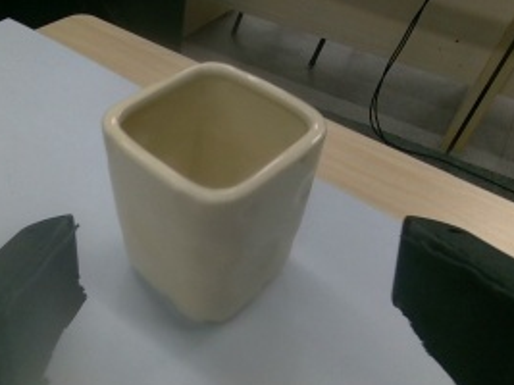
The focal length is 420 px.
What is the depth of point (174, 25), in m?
1.286
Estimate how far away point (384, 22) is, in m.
1.245
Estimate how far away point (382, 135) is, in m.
1.408
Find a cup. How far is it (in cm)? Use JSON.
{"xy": [214, 139], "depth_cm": 23.9}
